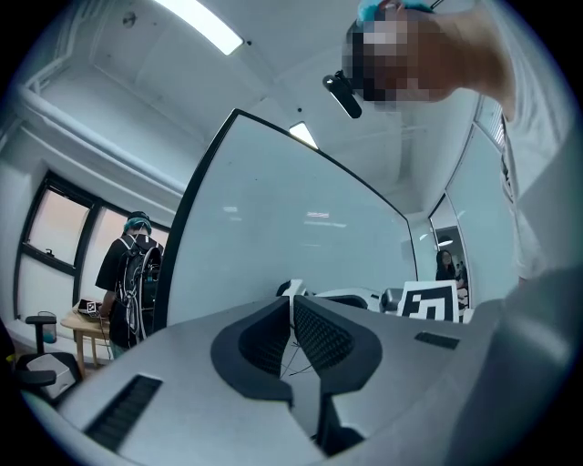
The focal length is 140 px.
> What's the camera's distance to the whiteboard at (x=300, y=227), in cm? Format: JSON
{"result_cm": 30.4}
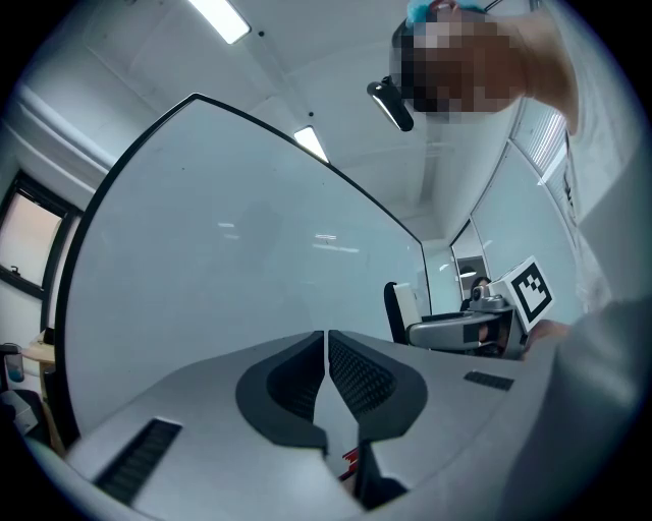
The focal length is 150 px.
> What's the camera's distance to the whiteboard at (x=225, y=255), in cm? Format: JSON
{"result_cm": 19.7}
